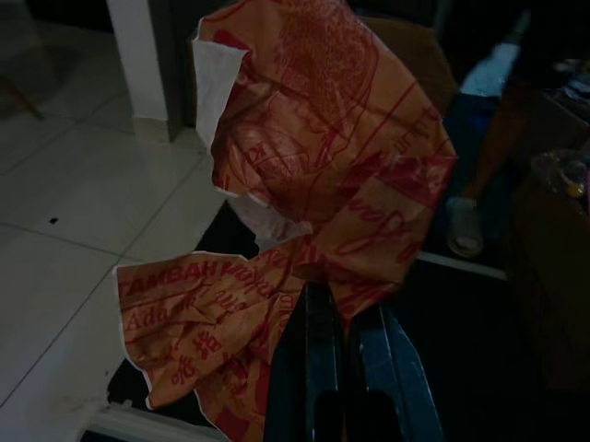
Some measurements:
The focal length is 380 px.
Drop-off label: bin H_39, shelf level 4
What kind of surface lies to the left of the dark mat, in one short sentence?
A light tiled floor lies to the left of the dark mat.
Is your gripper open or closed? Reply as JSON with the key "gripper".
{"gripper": "closed"}
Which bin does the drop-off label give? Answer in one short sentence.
The label gives bin H_39.
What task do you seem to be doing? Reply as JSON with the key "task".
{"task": "picking up a crumpled paper wrapper"}
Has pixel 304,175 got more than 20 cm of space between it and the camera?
no
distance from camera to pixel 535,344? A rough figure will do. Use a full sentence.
The range from the camera to pixel 535,344 is 88 cm.
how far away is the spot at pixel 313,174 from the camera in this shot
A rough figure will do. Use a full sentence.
The depth at the spot at pixel 313,174 is 9 cm.
